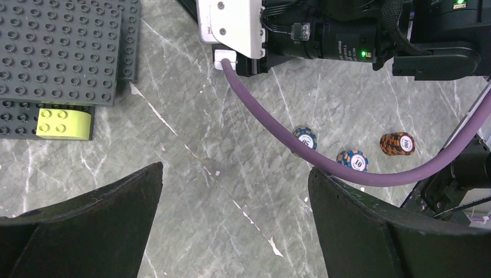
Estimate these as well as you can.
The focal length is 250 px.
Prompt: Is the poker chip at column 398, row 143 sitting left or right of the fingertips?
Response: right

Prompt: What forward distance along the tool axis separates the fingertips from the poker chip at column 398, row 143? No need to be exact. Write numbers in words.
Response: eighteen centimetres

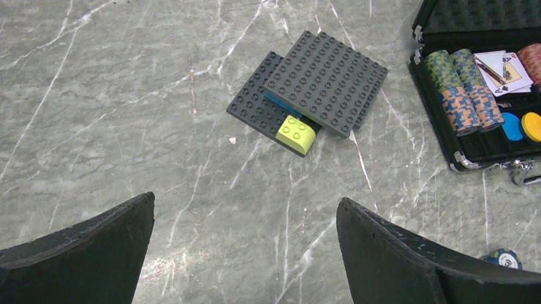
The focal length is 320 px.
Prompt: Is the yellow-green brick sitting left or right of the fingertips?
Response: right

Prompt: What forward distance along the tool axis separates the fingertips from the yellow-green brick? No need to be exact. Write numbers in words.
Response: twenty-two centimetres

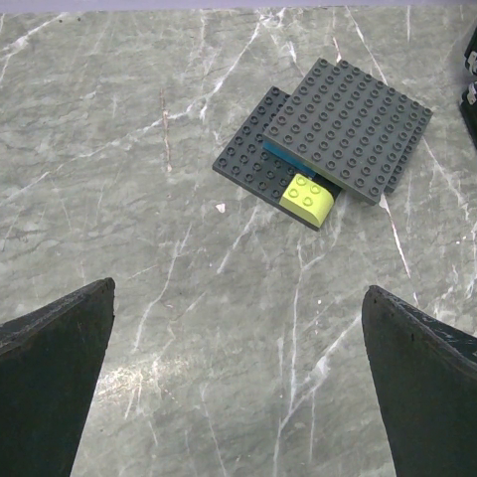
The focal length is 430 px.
Prompt: Is the yellow-green brick sitting left or right of the fingertips?
Response: right

Prompt: What forward distance along the tool axis separates the fingertips from the yellow-green brick? No need to be exact. Write numbers in words.
Response: twenty-two centimetres

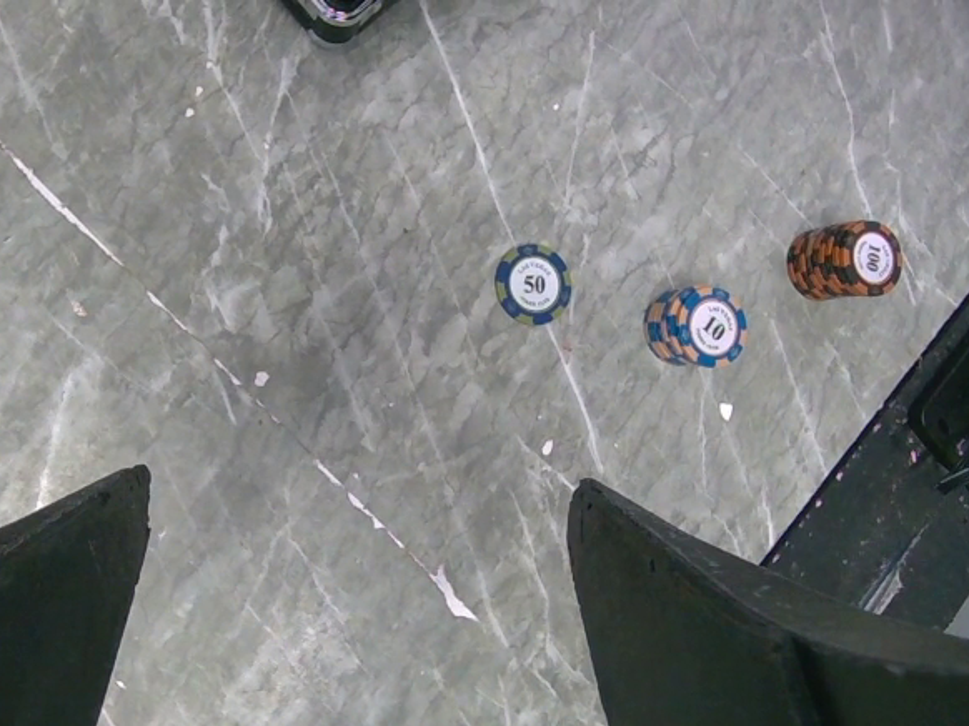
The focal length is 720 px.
Prompt: Is the poker chip at column 531, row 283 sitting left or right of the fingertips?
Response: right

Prompt: What forward distance along the tool axis separates the fingertips from the poker chip at column 531, row 283? No need to be exact. Write numbers in words.
Response: nineteen centimetres

